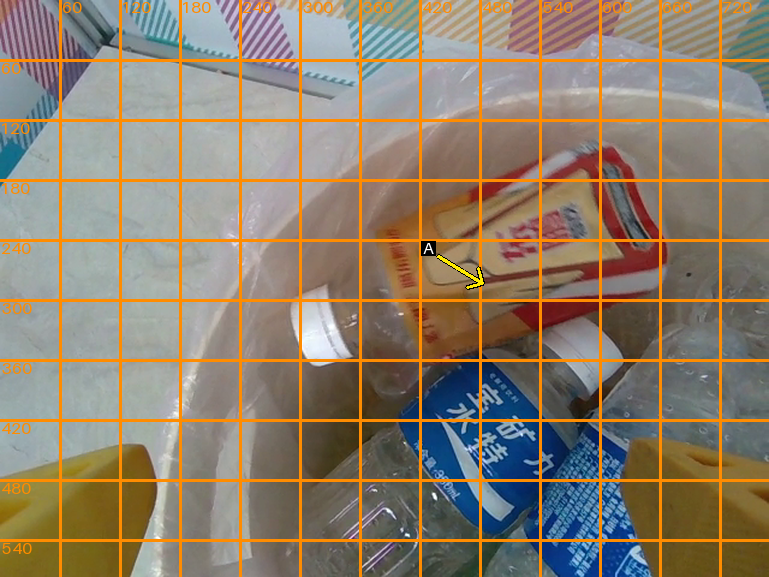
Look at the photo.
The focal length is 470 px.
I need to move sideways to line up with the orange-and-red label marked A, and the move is 3cm right.
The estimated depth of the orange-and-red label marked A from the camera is 16cm.
